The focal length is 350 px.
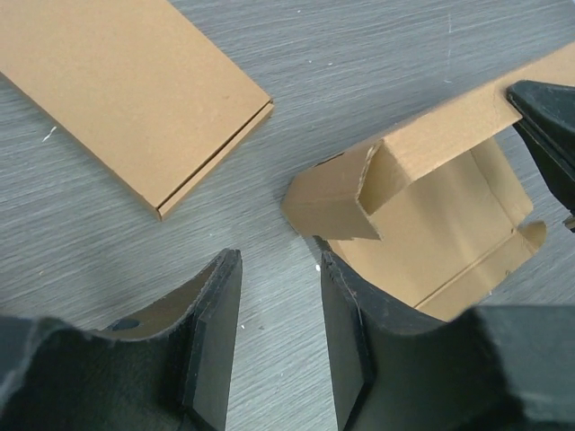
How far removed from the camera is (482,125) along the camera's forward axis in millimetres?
205

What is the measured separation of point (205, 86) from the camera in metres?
0.28

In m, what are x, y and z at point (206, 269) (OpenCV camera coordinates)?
(-0.028, 0.018, 0.122)

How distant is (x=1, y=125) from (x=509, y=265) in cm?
47.3

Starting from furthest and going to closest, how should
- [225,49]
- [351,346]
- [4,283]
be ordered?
1. [225,49]
2. [4,283]
3. [351,346]

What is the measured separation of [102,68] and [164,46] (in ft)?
0.17

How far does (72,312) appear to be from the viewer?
0.819ft

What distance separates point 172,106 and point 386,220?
0.21 m

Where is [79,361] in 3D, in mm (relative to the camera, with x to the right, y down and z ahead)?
(-24, 16, 39)

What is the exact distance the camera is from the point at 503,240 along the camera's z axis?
0.37 metres

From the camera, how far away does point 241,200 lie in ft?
0.99

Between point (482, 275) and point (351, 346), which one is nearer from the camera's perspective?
point (351, 346)

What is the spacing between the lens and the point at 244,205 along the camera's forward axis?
301mm

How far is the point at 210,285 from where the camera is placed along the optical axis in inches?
4.11

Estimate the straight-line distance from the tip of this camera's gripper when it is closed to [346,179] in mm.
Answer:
83

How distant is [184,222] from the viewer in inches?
11.20

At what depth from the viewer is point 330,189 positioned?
22.6cm

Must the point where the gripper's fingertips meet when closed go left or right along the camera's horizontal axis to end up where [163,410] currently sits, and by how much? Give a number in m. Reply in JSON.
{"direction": "left", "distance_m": 0.019}

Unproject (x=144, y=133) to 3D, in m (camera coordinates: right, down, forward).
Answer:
(-0.106, -0.062, 0.259)

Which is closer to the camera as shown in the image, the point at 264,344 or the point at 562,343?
the point at 562,343

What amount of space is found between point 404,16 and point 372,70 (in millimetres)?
91

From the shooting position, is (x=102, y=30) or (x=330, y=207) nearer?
(x=330, y=207)

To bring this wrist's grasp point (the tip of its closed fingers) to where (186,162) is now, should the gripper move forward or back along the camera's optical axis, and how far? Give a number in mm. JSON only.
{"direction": "forward", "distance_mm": 114}

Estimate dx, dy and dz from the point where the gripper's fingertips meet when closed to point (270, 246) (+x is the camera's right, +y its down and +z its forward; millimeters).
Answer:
(-12, 6, 151)

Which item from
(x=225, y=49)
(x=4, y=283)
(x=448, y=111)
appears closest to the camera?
(x=448, y=111)

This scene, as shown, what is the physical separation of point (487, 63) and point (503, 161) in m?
0.13

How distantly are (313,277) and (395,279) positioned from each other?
3.16 inches
